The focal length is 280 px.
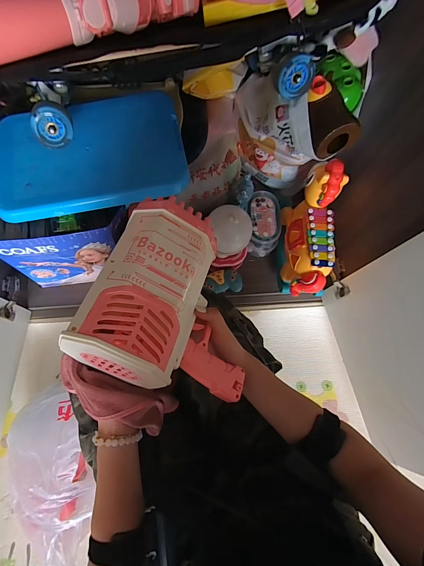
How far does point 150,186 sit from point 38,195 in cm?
20.9

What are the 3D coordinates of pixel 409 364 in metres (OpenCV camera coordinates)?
(0.380, 0.161, 0.592)

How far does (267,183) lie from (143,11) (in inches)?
18.43

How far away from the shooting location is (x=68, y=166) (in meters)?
0.533

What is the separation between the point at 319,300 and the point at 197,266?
58.9 cm

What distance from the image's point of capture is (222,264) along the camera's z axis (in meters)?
0.757

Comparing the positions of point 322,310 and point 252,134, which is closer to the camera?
point 252,134

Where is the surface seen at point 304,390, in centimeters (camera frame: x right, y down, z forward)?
(24.7, 29.8, 80.3)

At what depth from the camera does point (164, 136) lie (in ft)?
1.867

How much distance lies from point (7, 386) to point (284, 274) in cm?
74.8

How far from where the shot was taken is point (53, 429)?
0.497 meters

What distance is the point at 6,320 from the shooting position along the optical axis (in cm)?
61.1

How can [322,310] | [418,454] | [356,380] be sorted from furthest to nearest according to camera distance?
[322,310]
[356,380]
[418,454]

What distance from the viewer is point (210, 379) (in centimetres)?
34.5

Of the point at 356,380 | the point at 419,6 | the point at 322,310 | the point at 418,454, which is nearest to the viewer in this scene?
the point at 419,6

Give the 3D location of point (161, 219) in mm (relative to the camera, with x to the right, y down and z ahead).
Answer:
(-63, -76, 336)

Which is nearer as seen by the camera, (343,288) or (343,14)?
(343,14)

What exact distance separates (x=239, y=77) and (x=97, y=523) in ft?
2.667

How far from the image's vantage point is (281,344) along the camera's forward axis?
2.728 feet

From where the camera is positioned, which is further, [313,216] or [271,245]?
[271,245]

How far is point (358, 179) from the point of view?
0.670m

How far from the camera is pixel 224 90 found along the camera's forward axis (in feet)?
2.099

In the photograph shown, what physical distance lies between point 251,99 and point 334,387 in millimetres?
755
